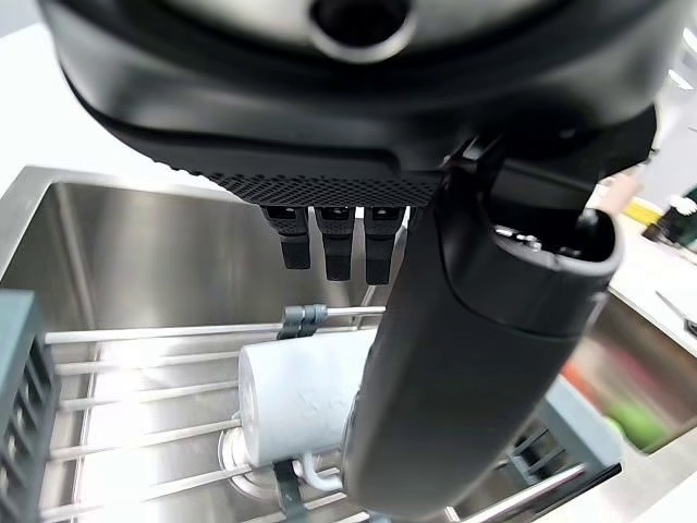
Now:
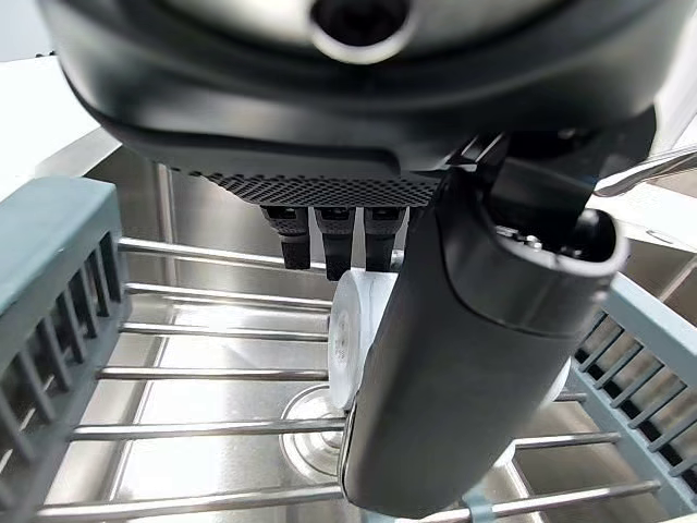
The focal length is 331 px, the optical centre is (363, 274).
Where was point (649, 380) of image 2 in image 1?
hidden
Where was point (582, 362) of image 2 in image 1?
hidden
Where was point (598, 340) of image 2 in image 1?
hidden
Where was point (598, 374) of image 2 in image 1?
hidden
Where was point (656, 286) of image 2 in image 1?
hidden
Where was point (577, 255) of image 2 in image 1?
on the gripper
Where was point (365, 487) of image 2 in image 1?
on the gripper
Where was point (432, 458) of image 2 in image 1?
on the gripper
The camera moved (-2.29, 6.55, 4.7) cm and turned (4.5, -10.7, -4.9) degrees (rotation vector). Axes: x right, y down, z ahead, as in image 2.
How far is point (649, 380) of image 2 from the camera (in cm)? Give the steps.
Match in image 1: hidden, so can't triangulate
Estimated depth ~ 21.8 cm
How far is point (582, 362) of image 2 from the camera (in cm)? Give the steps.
Match in image 1: hidden, so can't triangulate
Estimated depth ~ 26.4 cm
